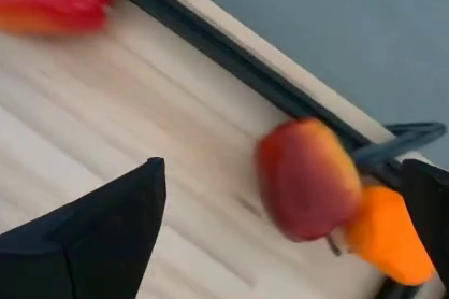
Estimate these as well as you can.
The lateral offset of the red apple near (307,180) from the gripper fingertips is 2.4 centimetres to the right.
In image space, the end effector points at the red apple near (307,180) after moving down.
Along the tool axis, the red apple near (307,180) sits beyond the tool tip by 10.5 centimetres.
